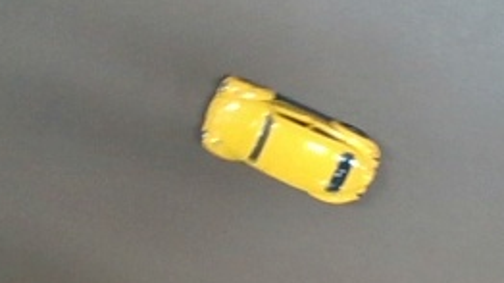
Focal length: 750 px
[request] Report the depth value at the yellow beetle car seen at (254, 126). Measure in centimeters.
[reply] The camera is 42.0 cm from the yellow beetle car seen at (254, 126).
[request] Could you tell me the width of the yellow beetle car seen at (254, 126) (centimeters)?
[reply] Approximately 4.5 cm.
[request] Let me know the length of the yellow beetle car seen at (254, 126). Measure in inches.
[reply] That's around 4.0 in.
